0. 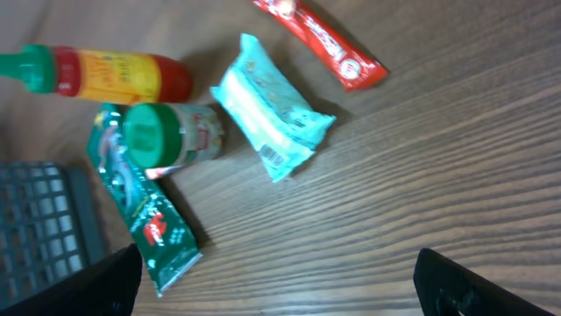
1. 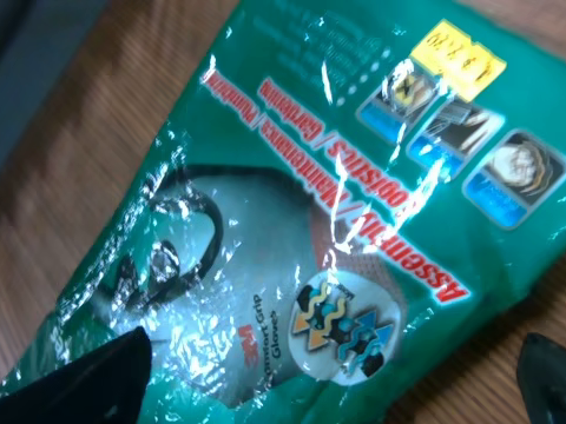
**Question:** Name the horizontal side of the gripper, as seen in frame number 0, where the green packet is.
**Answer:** Left

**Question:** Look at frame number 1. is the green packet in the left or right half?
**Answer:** Right

